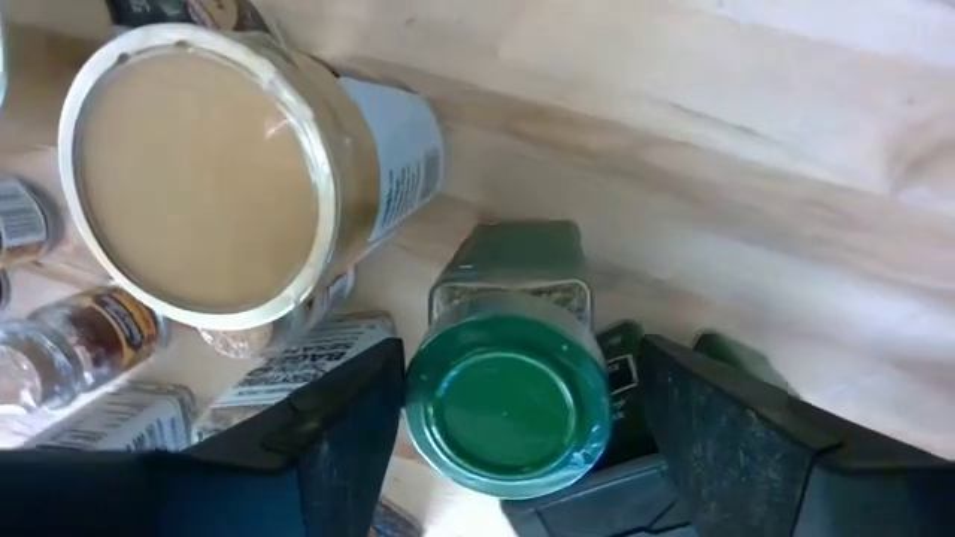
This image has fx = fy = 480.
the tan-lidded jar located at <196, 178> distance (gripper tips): 76 mm
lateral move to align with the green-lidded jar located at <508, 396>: Left: 5 mm
